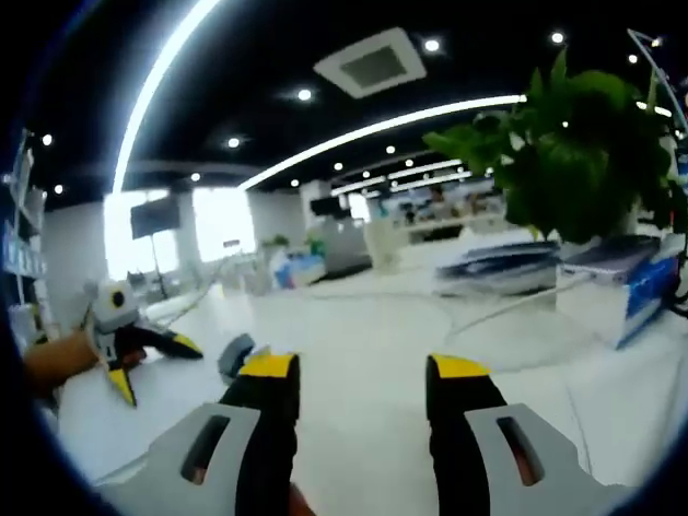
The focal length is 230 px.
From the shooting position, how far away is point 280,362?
0.321 ft

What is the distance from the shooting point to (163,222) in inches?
67.97

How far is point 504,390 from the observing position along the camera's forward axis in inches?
3.98

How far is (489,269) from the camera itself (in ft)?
1.034

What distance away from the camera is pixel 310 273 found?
603mm

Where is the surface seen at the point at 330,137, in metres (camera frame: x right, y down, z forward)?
(-0.275, -2.294, 4.003)

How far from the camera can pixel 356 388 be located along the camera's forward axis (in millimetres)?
157

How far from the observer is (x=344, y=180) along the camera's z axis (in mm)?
5349

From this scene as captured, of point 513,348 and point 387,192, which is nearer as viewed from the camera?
point 513,348

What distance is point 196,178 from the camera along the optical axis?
386.7 centimetres

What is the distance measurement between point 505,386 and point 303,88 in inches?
130.58

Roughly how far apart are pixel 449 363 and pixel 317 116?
12.840 ft

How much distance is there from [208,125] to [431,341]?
3.817m

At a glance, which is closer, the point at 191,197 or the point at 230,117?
the point at 230,117

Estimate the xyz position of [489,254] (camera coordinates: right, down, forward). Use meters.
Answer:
(0.251, -0.005, 0.347)

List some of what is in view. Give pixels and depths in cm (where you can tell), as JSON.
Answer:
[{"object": "punch", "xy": [234, 355], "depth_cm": 16.0}, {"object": "green potted plant", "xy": [575, 150]}]

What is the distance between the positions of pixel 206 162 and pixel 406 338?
4.702 metres
